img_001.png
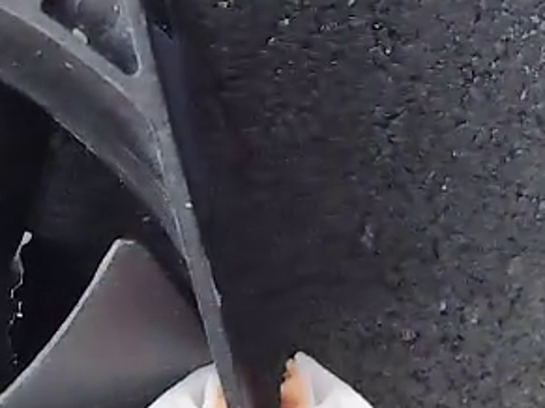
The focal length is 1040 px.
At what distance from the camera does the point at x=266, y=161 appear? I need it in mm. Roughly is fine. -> 115
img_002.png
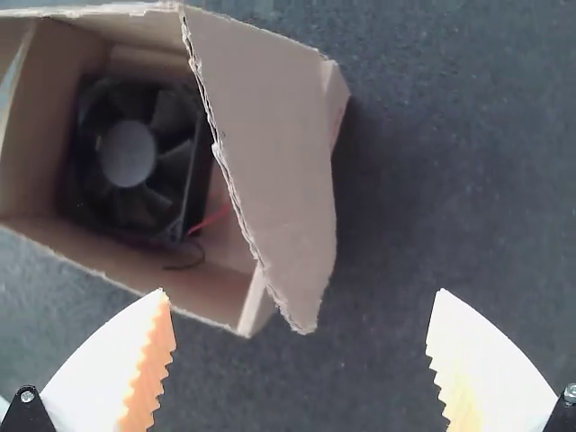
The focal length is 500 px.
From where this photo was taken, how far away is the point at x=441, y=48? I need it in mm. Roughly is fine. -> 270
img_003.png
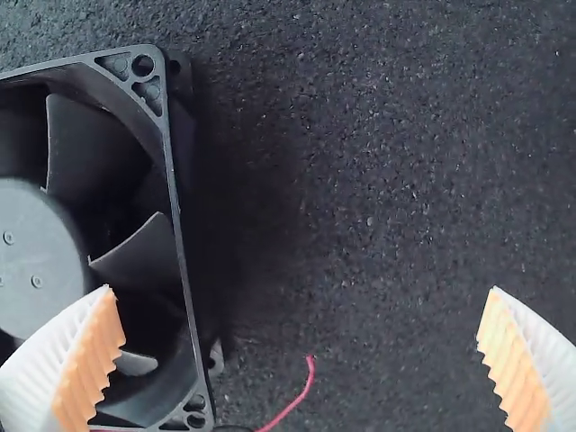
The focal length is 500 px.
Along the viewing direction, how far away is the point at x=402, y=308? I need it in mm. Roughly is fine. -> 142
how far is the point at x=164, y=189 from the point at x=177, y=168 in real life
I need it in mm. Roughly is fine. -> 29
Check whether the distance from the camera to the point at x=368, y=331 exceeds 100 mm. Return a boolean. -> True
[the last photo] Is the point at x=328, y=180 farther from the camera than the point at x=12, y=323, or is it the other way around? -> point at x=328, y=180
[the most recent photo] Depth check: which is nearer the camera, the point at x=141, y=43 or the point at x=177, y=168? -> point at x=177, y=168
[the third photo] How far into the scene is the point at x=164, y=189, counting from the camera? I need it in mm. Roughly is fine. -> 127
